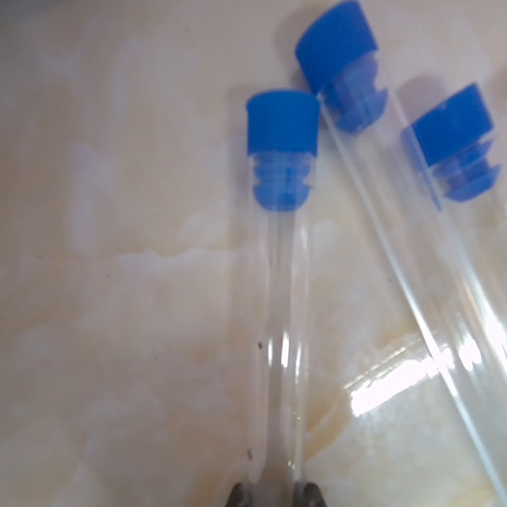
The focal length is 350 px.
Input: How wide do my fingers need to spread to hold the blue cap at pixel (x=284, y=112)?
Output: The blue cap at pixel (x=284, y=112) has a width of 1.5cm.
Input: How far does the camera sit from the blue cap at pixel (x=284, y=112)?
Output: Looking through the camera, the blue cap at pixel (x=284, y=112) is about 7.1cm away.
